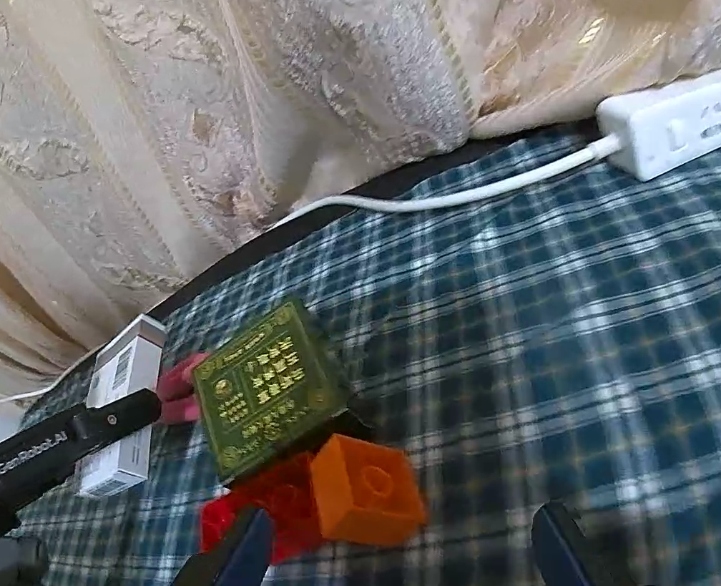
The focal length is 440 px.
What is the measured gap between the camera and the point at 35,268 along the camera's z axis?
41.9 centimetres

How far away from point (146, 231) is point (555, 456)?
418mm

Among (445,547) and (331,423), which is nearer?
(445,547)

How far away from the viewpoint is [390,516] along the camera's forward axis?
0.126 meters

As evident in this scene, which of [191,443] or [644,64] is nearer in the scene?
[644,64]

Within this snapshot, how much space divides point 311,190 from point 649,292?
0.289m

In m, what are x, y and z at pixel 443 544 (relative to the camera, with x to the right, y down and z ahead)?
(0.027, 0.084, 0.129)

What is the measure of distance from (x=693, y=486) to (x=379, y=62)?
259mm

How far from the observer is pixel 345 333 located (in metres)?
0.242

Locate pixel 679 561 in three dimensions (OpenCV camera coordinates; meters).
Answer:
(0.091, 0.071, 0.083)

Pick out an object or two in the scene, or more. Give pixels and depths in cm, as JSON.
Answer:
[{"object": "orange brick", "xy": [366, 491], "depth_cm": 12.9}]

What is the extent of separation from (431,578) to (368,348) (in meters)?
0.121

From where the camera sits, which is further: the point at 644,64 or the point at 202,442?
the point at 202,442

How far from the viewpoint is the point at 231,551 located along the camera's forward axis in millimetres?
82

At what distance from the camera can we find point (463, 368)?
18.1cm

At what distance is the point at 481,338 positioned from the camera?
0.188 meters

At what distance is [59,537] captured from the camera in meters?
0.281

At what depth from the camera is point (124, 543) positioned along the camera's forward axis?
222mm
